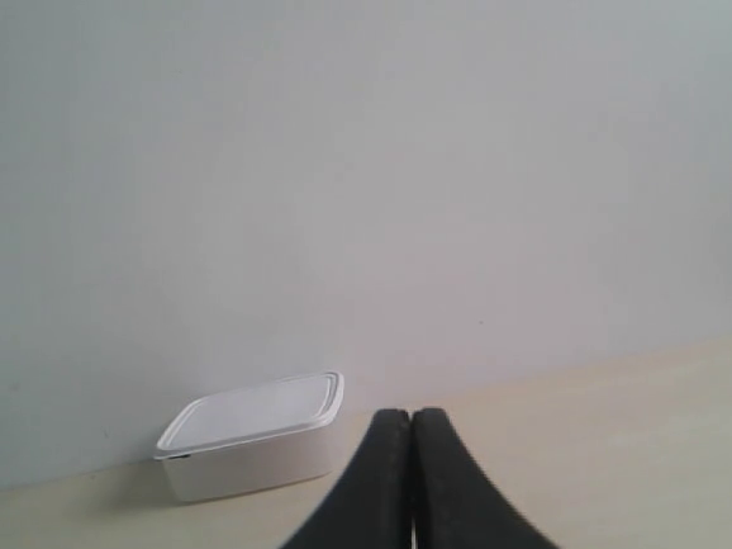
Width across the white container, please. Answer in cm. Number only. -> 18.6
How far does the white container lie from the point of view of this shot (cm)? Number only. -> 62.5
